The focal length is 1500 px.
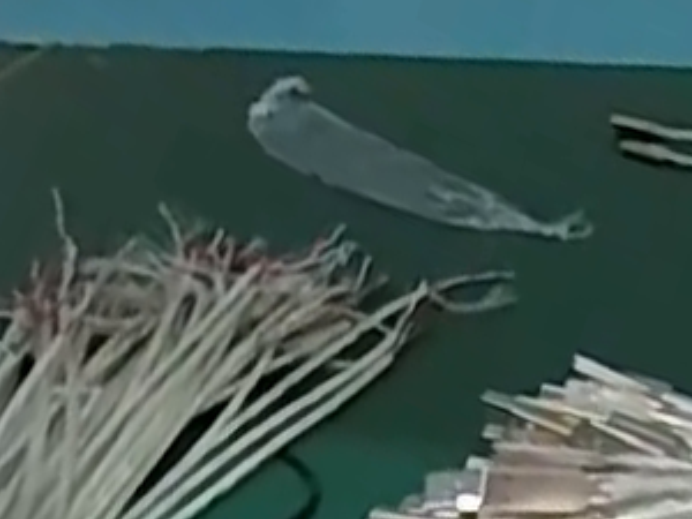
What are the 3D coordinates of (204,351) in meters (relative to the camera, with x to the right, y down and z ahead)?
(-0.064, 0.042, 0.685)

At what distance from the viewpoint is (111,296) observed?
72.3 cm

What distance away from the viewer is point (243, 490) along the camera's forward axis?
2.022ft

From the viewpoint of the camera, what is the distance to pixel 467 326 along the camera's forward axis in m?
0.706

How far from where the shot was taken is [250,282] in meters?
0.732

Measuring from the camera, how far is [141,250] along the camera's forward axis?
2.464 ft

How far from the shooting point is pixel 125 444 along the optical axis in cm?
62.6

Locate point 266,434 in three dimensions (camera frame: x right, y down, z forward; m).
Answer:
(-0.034, 0.075, 0.643)

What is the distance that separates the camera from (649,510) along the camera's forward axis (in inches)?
15.62

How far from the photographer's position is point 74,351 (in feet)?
2.238

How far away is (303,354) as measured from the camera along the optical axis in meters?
0.690

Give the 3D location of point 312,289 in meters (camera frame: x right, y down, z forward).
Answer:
(-0.016, 0.015, 0.731)

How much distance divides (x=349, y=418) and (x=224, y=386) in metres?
0.058
